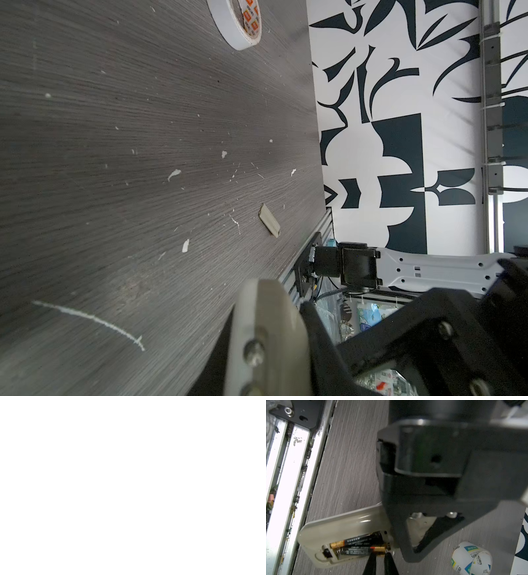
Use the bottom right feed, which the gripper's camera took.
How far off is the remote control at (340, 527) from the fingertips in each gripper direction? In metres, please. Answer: 0.032 metres to the left; 0.023 metres up; 0.010 metres forward
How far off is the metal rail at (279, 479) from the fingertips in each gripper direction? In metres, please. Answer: 0.152 metres to the left; 0.029 metres up; 0.104 metres forward
